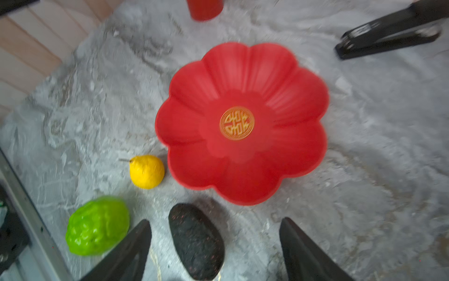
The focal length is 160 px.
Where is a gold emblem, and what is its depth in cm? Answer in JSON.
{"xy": [237, 118], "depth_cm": 28.1}
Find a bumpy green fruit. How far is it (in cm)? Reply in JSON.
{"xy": [99, 223], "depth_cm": 20.5}
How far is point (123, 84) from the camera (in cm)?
38.0
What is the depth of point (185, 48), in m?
0.38
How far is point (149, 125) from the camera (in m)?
0.32
